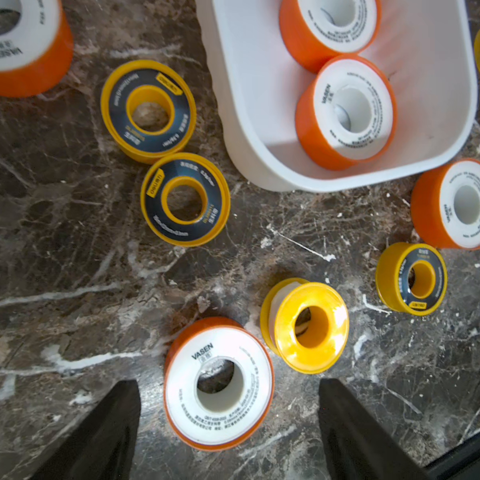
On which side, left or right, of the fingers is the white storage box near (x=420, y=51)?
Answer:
Right, judging by the image.
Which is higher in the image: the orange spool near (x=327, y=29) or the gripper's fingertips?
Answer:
The orange spool near (x=327, y=29) is higher in the image.
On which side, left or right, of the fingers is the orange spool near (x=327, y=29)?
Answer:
Right, judging by the image.
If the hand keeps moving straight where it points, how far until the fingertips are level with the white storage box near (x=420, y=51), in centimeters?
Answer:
Roughly 16.0 cm ahead of the tips.
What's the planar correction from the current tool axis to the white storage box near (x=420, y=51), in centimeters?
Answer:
It's 13.5 cm to the right and 11.3 cm up.
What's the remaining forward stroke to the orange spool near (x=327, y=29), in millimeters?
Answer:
Approx. 169 mm.
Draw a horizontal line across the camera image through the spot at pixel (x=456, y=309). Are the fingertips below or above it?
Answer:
In the camera image, the fingertips are below the spot at pixel (x=456, y=309).
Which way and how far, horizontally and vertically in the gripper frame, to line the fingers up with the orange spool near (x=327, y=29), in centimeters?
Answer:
To line the gripper up with the orange spool near (x=327, y=29) in its own frame, it should move 7.1 cm to the right and 12.6 cm up.
